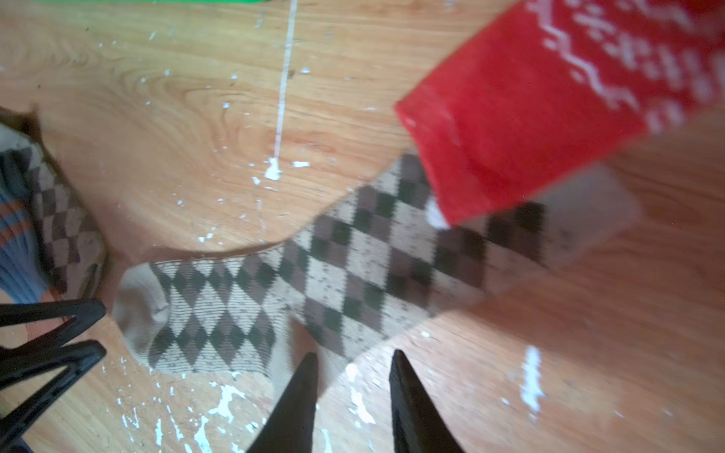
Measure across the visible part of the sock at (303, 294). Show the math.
Real size ≈ 31.4 cm
Edges: (141, 362), (605, 170)
Size in the image = √((605 - 141)² + (362 - 170)²) = 502 px
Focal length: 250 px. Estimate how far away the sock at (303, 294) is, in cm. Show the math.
Depth = focal length × real size / size in the image = 250 × 31.4 / 502 = 15.6 cm
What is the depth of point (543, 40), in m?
0.11
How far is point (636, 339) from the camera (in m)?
0.11
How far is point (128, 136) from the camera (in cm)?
21.1
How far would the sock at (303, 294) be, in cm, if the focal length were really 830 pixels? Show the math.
Depth = focal length × real size / size in the image = 830 × 31.4 / 502 = 51.9 cm
